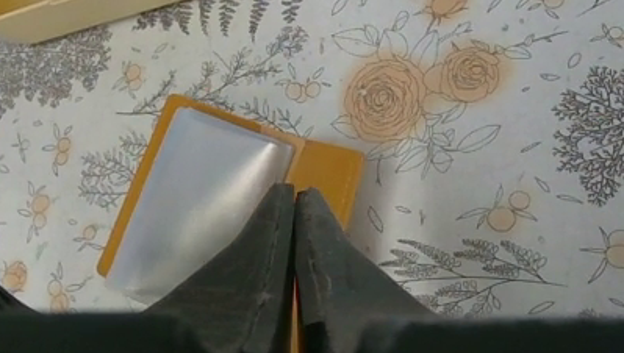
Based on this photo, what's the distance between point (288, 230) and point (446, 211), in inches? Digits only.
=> 7.7
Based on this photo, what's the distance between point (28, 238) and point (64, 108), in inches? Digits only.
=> 3.1
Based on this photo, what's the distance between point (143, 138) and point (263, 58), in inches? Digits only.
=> 3.2
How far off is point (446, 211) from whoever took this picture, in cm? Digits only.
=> 29.9
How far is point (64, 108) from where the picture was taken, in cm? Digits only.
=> 40.1
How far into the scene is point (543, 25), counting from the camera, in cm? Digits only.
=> 29.7
